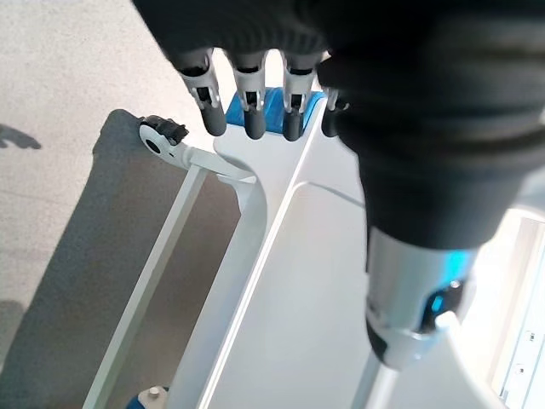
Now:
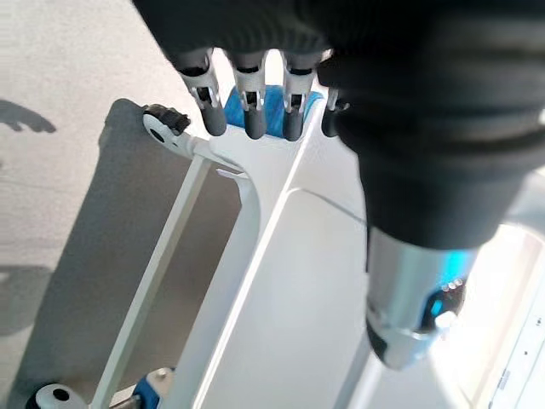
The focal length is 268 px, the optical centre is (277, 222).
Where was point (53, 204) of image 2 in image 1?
[41, 214]
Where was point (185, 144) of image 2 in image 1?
[181, 154]
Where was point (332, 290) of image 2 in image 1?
[345, 284]
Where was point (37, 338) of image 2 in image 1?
[14, 361]
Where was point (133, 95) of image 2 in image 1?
[130, 106]
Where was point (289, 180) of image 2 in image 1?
[295, 174]
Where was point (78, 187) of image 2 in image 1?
[69, 197]
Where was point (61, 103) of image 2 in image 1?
[57, 111]
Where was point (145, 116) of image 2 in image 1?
[141, 127]
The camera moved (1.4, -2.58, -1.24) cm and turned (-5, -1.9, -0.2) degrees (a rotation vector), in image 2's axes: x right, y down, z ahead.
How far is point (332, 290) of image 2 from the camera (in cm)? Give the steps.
In image 1: (345, 284)
Lens distortion: small
Without the rotation = (345, 284) rotated by (5, 1.9, 0.2) degrees = (353, 260)
Disparity in y = 260 - 290 = -30 px
Pixels from centre = 260 - 222 = 38 px
Depth = (focal length * move down - pixels from centre * move ahead) / disparity = (268 * (-2.58) - 38 * (-1.24)) / (-30) = (-691.44 - (-47.12)) / (-30) = -644.32 / (-30) = 21.5 cm
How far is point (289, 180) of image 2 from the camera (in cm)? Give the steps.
In image 1: (295, 174)
Lens distortion: small
Without the rotation = (295, 174) rotated by (5, 1.9, 0.2) degrees = (305, 149)
Disparity in y = 149 - 180 = -31 px
Pixels from centre = 149 - 222 = -73 px
Depth = (focal length * move down - pixels from centre * move ahead) / disparity = (268 * (-2.58) - (-73) * (-1.24)) / (-31) = (-691.44 - 90.52) / (-31) = -781.96 / (-31) = 25.2 cm
